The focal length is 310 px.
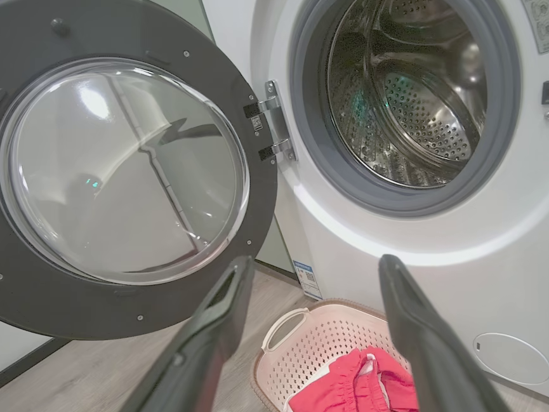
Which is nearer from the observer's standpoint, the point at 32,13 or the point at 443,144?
the point at 32,13

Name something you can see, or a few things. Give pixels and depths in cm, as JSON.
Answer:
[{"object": "bare steel drum", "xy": [416, 100], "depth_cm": 64.4}, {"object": "basket", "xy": [315, 336], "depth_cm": 61.3}]

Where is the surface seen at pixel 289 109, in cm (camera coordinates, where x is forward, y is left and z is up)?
(56.7, -2.9, 16.8)

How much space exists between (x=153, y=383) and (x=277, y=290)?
3.011 ft

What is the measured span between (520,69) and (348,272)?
1.473 ft

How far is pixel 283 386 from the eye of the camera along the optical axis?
0.563 metres

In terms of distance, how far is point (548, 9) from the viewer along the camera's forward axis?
0.262 m

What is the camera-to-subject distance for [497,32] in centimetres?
29.9

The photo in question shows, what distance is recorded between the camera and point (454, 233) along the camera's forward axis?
16.90 inches

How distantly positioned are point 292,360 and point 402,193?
38.2 cm

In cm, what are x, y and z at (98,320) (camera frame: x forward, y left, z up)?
(45.3, 24.7, -16.3)

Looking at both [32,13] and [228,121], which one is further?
[228,121]

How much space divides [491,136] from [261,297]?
2.511ft

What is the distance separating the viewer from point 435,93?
0.622 meters

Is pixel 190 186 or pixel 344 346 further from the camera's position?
pixel 344 346

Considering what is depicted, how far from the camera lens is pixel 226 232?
1.721 ft

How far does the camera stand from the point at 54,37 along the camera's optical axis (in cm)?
39.9

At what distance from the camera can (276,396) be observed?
0.536m
